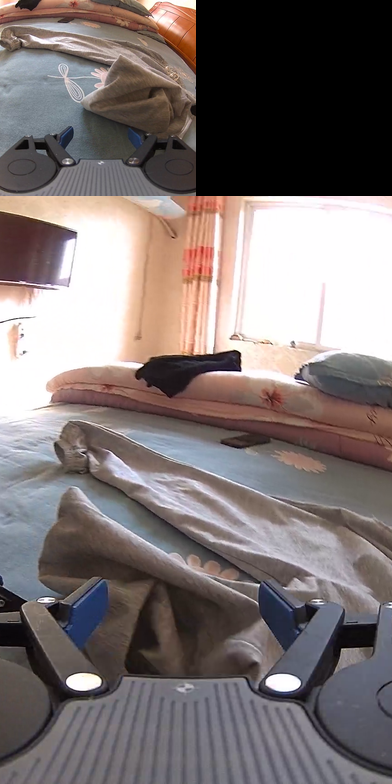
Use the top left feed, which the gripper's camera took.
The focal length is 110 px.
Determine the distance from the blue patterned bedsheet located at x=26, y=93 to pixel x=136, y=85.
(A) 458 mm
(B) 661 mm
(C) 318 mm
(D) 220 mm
D
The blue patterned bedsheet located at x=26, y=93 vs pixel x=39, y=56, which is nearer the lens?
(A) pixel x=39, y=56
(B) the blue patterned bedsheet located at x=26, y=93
B
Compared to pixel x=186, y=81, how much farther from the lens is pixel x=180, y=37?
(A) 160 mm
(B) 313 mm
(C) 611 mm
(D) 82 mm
B
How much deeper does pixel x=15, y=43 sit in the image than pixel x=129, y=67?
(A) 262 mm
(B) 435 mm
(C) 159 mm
C
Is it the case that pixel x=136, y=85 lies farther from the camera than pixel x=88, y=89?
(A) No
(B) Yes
A
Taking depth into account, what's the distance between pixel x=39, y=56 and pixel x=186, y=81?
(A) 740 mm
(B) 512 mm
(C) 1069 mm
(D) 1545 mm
A
